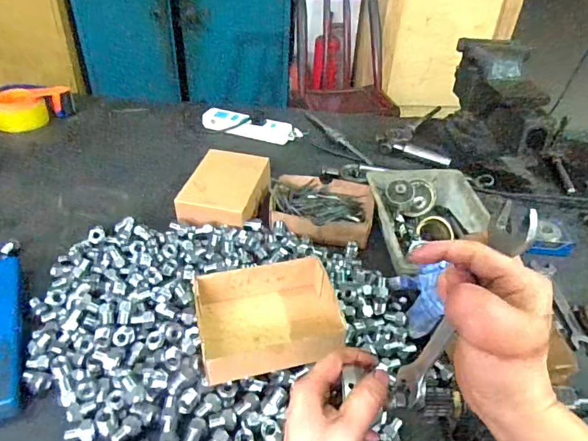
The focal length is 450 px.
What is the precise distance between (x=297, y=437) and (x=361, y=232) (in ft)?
1.455

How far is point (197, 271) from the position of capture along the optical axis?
66.1 cm

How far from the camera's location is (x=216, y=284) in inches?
21.06

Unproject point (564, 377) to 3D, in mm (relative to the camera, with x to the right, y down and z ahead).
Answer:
(313, 182, 522)

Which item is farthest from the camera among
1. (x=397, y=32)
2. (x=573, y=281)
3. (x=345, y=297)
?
(x=397, y=32)

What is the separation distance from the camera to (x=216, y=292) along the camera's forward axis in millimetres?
537

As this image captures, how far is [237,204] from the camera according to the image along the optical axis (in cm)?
73.4

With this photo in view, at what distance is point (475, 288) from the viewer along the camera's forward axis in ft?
0.855

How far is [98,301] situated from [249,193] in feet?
0.960

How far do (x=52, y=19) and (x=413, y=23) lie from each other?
5.851 feet

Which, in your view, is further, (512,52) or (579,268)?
(512,52)

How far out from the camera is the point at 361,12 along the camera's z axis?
2.138m

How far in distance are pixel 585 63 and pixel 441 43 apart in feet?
2.881

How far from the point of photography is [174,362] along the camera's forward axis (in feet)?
1.686

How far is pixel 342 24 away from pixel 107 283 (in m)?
1.712

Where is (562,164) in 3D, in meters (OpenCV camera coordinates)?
(0.587, -0.123, 0.989)

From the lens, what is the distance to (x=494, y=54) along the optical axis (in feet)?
3.333

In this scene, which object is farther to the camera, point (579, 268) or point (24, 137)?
point (24, 137)

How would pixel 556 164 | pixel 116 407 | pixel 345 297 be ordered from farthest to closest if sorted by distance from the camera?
pixel 556 164 → pixel 345 297 → pixel 116 407

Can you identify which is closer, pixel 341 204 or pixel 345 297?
pixel 345 297

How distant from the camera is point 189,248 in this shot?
0.688m

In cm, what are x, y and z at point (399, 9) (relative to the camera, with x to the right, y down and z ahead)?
(47.5, -95.1, 203.3)

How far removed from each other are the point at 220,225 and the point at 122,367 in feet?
0.901
